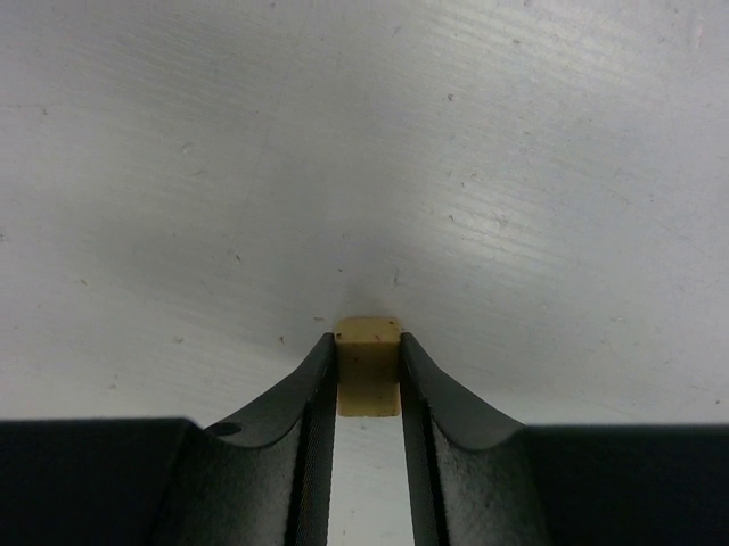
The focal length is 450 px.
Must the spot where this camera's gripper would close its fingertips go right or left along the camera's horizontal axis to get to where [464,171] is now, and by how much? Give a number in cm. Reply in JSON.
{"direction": "right", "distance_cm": 2.7}

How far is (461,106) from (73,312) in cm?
14.2

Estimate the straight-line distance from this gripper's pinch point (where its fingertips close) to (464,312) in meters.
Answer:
0.03

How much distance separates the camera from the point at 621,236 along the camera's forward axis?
138 millimetres

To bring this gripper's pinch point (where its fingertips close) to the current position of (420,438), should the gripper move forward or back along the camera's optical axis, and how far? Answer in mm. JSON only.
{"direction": "back", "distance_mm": 68}

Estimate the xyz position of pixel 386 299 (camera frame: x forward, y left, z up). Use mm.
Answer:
(149, -4, -7)

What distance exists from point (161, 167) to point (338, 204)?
0.05m

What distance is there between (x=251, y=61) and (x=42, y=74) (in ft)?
0.18

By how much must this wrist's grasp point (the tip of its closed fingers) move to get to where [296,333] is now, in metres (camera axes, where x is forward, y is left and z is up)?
(0.005, 0.025, -0.001)

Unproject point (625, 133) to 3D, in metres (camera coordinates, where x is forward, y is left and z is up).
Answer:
(0.124, -0.070, 0.041)

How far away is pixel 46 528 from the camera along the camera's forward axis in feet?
0.10

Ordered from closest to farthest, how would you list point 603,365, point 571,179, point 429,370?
1. point 429,370
2. point 571,179
3. point 603,365

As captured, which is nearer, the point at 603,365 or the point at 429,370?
the point at 429,370

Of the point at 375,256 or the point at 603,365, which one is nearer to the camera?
the point at 375,256

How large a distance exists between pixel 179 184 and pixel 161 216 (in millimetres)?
12

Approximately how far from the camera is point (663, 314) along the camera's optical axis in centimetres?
15.2

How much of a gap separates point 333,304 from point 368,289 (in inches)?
0.51

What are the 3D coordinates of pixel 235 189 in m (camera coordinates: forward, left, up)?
(0.131, 0.040, 0.027)

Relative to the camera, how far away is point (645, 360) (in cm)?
16.1

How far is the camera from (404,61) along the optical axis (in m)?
0.12

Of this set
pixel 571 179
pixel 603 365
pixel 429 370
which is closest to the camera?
pixel 429 370

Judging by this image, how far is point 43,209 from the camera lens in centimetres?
13.3

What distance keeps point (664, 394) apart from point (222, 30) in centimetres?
19.2

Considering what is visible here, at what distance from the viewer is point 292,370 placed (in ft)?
0.53

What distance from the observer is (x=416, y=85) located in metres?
0.12

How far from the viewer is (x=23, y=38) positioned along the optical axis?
112mm
